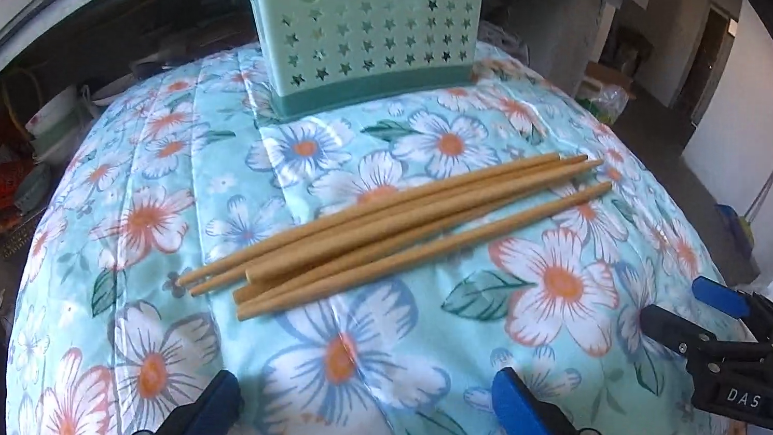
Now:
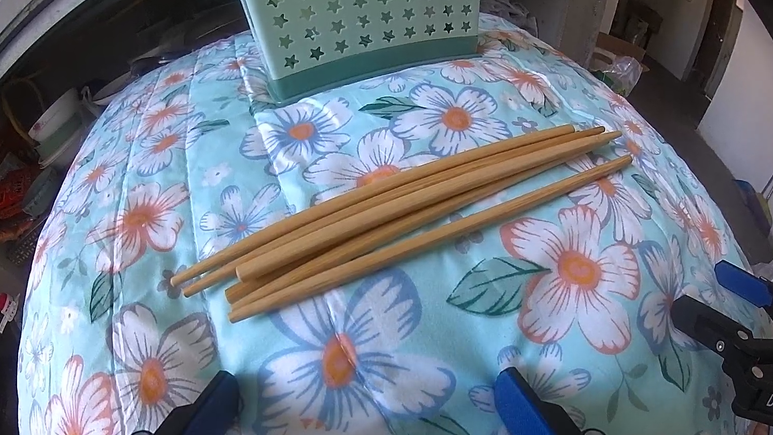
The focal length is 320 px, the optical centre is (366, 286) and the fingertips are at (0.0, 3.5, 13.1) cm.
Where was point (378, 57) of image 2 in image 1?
[379, 81]
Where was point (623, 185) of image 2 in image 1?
[602, 210]
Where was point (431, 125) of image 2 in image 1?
[427, 150]
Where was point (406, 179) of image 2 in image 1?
[404, 198]
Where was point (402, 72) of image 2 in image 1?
[401, 97]
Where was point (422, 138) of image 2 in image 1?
[418, 161]
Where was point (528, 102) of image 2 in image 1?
[517, 131]
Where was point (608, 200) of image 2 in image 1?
[587, 224]
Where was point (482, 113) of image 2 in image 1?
[474, 140]
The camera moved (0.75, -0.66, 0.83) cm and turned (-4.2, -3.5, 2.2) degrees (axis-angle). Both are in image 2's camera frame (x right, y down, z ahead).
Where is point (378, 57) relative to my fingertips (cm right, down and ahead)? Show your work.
In image 1: (379, 81)
Lens distortion: too large to triangulate
Depth ~ 19.2 cm
Right of the camera ~ 0.9 cm
Down from the camera ~ -16.9 cm
Offset = (right, down, depth) - fingertips = (0.9, -16.9, 19.2) - (0.0, 3.5, 13.1) = (0.9, -20.4, 6.1) cm
Would closing now pinch that exact spot? no
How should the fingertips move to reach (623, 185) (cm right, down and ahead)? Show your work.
In image 1: (602, 210)
Lens distortion: too large to triangulate
Depth ~ 13.6 cm
Right of the camera ~ 15.2 cm
Down from the camera ~ -5.9 cm
Offset = (right, down, depth) - fingertips = (15.2, -5.9, 13.6) - (0.0, 3.5, 13.1) = (15.2, -9.4, 0.5) cm
Would closing now pinch that exact spot? no
